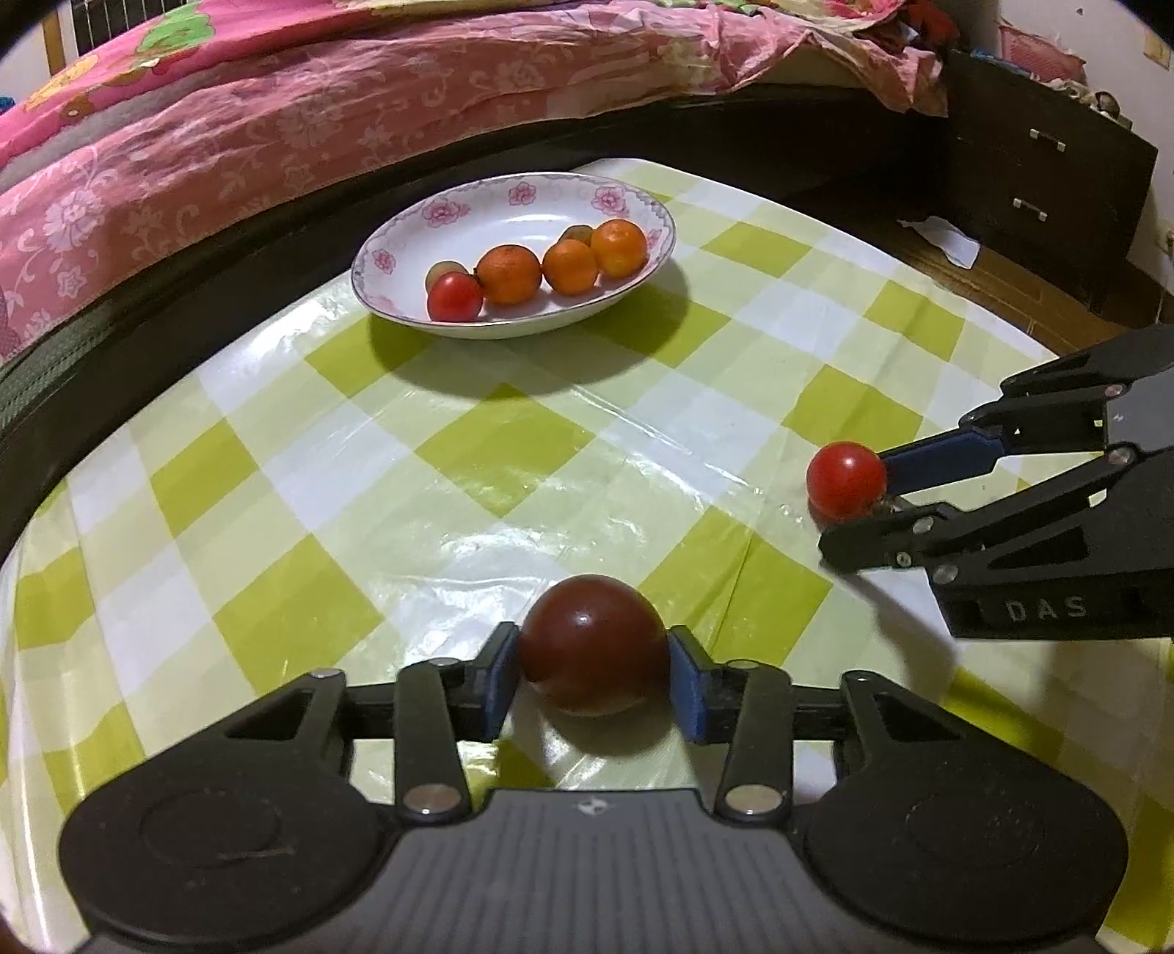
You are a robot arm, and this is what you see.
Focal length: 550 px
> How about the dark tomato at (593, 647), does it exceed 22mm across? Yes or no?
Yes.
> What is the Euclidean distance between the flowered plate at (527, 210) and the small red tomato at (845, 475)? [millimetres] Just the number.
276
